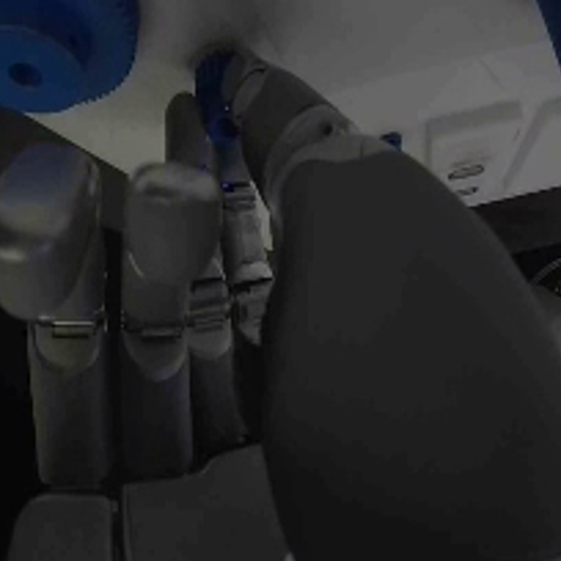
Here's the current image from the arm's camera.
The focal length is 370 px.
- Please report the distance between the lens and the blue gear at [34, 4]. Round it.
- 7cm
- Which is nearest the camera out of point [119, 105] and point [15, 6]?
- point [15, 6]
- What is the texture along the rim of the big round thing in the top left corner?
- Small ridged teeth
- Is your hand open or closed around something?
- Closed on a small blue object
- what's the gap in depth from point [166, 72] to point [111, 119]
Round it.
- 2cm
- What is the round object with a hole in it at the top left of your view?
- It is a blue gear.
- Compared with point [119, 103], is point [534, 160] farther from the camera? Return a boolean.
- true
